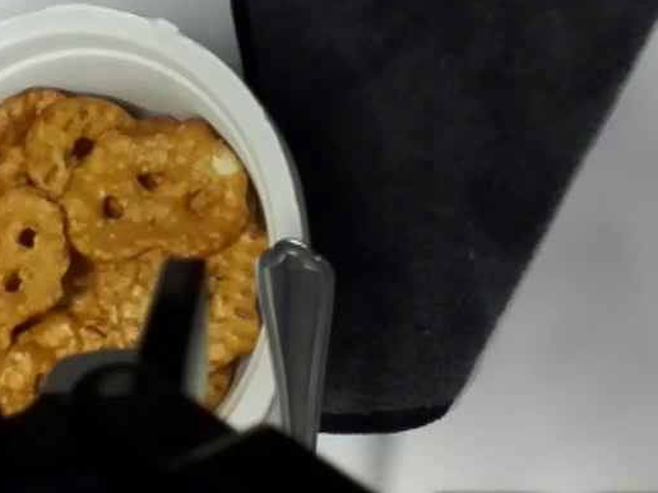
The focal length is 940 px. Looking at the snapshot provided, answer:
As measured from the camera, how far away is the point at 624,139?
0.282 meters

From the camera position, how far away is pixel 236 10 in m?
0.314

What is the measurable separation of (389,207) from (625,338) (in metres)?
0.078

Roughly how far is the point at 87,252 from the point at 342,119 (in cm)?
9.1

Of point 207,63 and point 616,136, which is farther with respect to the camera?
point 616,136

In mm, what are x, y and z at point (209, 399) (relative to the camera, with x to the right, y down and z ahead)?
(-37, 46, 287)

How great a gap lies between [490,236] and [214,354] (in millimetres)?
89

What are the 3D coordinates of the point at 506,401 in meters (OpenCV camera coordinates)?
(0.052, 0.046, 0.284)

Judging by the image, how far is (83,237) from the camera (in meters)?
0.283

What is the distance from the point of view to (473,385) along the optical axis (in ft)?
0.941

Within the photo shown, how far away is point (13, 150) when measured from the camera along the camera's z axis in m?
0.300

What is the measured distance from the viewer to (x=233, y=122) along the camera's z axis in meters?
0.261

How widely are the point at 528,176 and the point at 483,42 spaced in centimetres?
4.4

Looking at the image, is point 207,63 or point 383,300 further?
point 383,300

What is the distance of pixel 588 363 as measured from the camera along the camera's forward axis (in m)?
0.280

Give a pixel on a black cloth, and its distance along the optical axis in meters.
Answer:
(449, 42), 0.291 meters

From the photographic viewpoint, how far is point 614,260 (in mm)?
280
